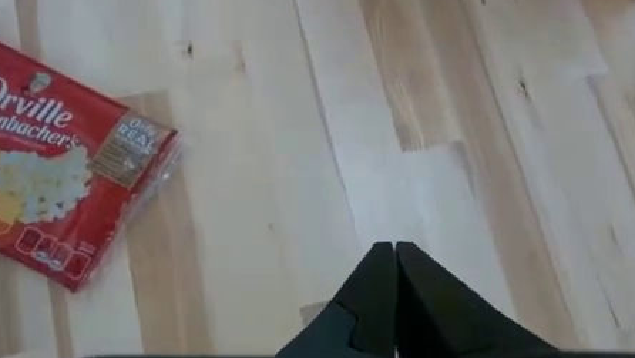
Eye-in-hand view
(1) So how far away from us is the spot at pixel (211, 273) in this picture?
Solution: around 26.6 cm
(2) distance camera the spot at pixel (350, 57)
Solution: around 32.4 cm
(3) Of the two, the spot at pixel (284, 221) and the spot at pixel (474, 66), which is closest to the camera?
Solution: the spot at pixel (284, 221)
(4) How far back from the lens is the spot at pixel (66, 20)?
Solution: around 31.6 cm
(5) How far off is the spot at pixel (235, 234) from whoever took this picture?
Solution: around 27.5 cm
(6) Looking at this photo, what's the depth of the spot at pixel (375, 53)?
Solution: around 32.7 cm
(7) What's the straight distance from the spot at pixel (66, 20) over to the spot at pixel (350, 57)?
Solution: around 19.2 cm
